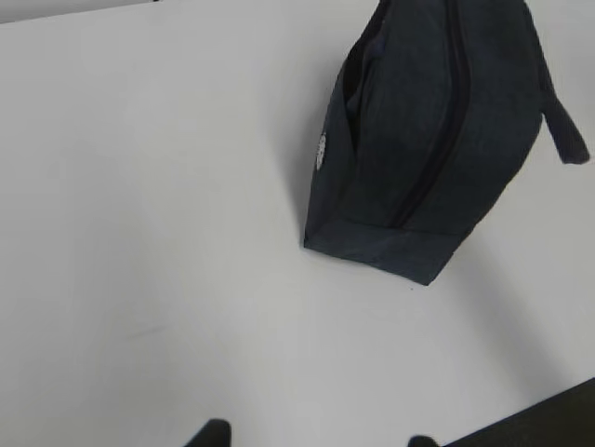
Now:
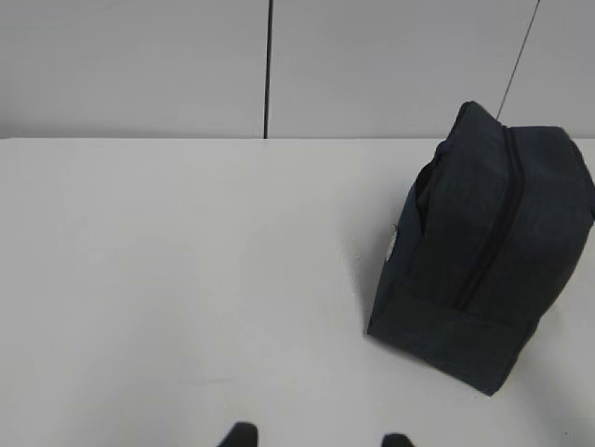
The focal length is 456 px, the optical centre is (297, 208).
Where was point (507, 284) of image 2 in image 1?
[445, 199]
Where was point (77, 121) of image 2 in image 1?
out of view
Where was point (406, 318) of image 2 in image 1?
[343, 233]
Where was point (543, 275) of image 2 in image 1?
[483, 189]
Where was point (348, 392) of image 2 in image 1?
[291, 309]
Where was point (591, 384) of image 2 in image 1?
[519, 257]
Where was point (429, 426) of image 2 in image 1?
[370, 328]
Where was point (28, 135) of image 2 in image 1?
out of view
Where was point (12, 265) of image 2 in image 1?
out of view
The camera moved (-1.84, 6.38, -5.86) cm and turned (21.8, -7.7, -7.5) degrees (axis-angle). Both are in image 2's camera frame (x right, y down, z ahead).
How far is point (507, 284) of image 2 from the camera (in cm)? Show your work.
Match in image 1: (445, 199)
Lens distortion: small
Corrected for the turn = (445, 199) rotated by (-21.8, 7.7, 7.5) degrees = (520, 412)
Disparity in y = 412 - 284 = 128 px
Pixels from centre = 412 - 208 = 204 px
Depth = (focal length * move down - pixels from centre * move ahead) / disparity = (456 * 6.38 - 204 * (-5.86)) / 128 = (2909.28 - (-1195.44)) / 128 = 4104.72 / 128 = 32.1 cm
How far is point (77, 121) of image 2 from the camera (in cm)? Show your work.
Match in image 1: out of view, so can't triangulate
Estimated depth: about 63.1 cm
